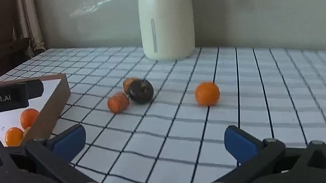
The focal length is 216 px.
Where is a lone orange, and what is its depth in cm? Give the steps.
Pixel: (206, 93)
Opposite edges: (195, 96), (220, 91)
Size in pixels = sqrt((220 - 195)^2 + (96 - 91)^2) = 25 px
True size: about 3.9 cm
Distance from the camera = focal length * true size / size in pixels = 216 * 3.9 / 25 = 33.7 cm
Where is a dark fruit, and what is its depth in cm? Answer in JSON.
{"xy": [142, 91], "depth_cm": 34.3}
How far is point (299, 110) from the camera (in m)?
0.276
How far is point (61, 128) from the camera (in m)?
0.307
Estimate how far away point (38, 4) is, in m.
0.731
